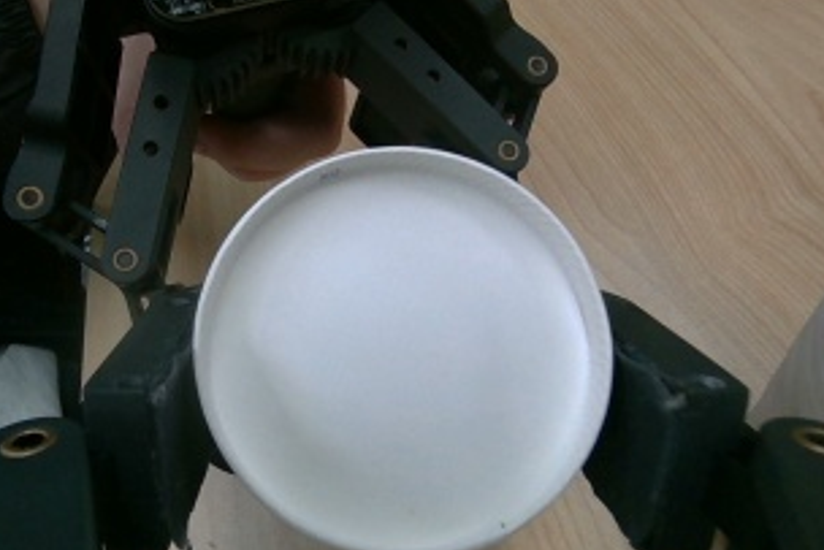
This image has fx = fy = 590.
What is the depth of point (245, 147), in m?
0.188
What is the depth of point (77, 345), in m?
0.377
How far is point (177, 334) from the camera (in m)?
0.080
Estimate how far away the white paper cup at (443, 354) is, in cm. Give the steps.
True size: about 5.5 cm
Edge pixels: (196, 354), (611, 354)
Size in pixels = 611 - 196 = 415 px
Depth = focal length * true size / size in pixels = 590 * 5.5 / 415 = 7.8 cm
